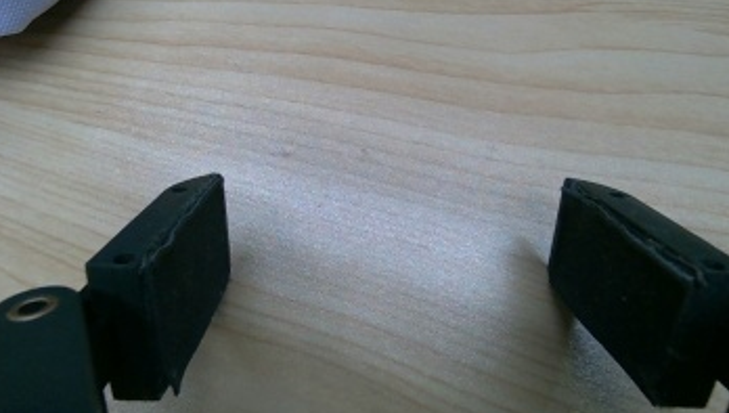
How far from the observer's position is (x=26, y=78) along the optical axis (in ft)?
0.412

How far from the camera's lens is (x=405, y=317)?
0.100 meters

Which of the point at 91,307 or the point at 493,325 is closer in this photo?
the point at 91,307

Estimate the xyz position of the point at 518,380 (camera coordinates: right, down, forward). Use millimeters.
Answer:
(31, 35, 95)

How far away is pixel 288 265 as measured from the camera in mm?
104

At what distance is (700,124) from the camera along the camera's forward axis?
0.125m

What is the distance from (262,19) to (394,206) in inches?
2.94

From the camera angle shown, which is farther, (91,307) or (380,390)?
(380,390)

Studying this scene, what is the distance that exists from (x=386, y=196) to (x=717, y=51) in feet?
0.368

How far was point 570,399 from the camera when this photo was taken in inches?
3.68

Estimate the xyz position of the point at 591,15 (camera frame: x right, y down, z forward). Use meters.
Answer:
(0.071, -0.060, 0.143)

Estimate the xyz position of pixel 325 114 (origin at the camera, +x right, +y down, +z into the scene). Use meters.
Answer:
(-0.011, -0.025, 0.123)

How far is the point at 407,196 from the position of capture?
113 millimetres

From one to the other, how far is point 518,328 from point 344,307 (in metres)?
0.038

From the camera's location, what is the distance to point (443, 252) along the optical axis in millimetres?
106

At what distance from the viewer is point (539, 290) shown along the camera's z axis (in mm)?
103

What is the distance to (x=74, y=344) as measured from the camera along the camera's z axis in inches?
2.02

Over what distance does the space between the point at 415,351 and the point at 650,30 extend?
12.3 centimetres

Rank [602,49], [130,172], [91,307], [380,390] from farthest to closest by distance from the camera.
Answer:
[602,49] → [130,172] → [380,390] → [91,307]

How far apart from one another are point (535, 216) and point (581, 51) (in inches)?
2.34

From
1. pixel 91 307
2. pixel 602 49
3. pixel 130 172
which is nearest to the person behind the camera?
pixel 91 307

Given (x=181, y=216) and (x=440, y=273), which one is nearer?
(x=181, y=216)

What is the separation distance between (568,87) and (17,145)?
15.1 centimetres
